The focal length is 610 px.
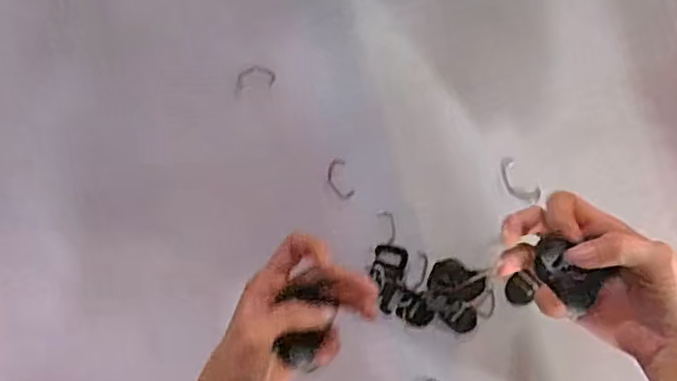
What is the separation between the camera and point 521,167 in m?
0.483

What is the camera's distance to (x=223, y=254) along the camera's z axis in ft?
1.644

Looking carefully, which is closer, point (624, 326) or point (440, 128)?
point (624, 326)

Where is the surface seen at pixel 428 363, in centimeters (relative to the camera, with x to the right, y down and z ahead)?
(7.0, 13.5, 48.0)

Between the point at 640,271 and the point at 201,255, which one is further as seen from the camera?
the point at 201,255

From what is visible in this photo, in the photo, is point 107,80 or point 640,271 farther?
point 107,80

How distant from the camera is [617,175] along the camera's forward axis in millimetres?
481

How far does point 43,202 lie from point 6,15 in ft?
0.516

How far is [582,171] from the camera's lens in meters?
0.483

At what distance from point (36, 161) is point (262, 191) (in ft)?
0.626

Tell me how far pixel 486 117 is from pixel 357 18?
0.130 meters

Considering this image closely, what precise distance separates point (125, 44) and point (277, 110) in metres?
0.140

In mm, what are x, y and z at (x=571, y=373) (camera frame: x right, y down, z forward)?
(180, 141, 474)

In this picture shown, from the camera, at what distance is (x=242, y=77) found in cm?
50.4

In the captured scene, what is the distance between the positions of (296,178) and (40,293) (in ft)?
0.760

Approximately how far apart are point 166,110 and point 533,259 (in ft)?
1.028

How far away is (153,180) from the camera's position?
0.512 meters

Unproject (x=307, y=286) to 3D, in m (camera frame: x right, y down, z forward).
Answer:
(-0.021, 0.063, 0.406)

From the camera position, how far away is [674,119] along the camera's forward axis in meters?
0.478

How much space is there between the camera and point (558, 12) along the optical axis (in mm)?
488

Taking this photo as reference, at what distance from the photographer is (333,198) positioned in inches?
19.19
